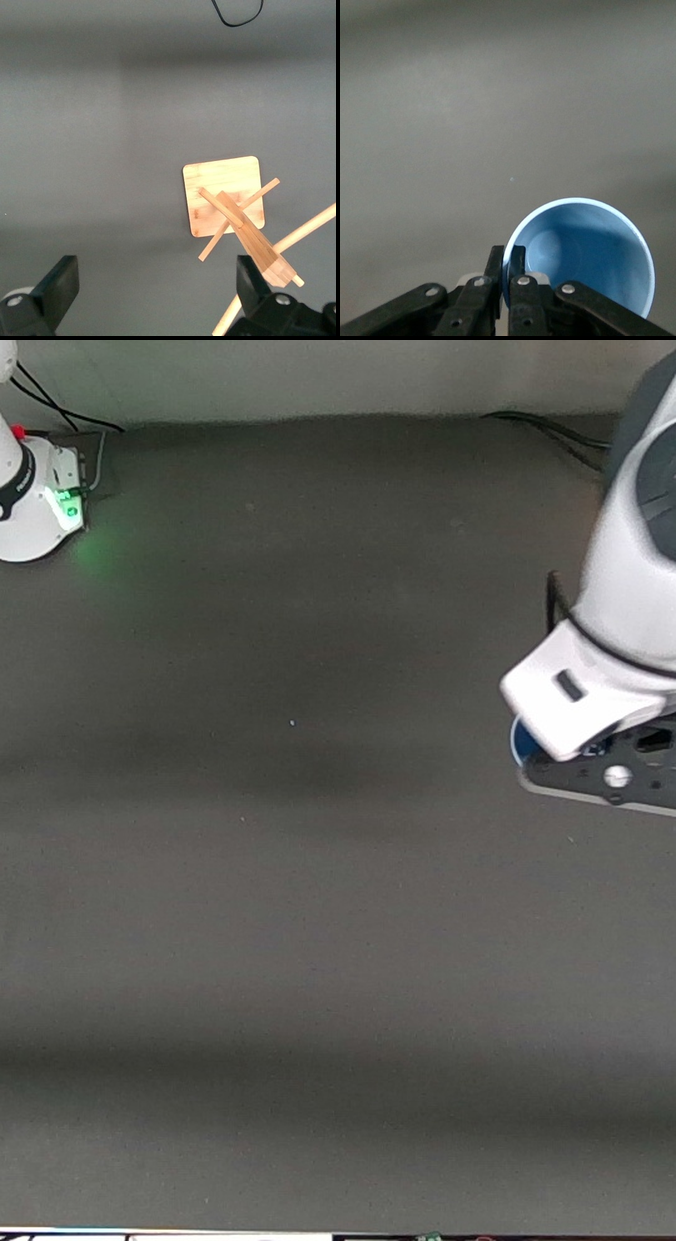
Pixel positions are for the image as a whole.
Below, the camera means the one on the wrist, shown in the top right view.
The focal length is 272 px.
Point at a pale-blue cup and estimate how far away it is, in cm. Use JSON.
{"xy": [580, 259], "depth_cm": 20.8}
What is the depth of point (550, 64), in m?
0.507
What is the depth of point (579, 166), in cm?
54.1
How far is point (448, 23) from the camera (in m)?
0.505
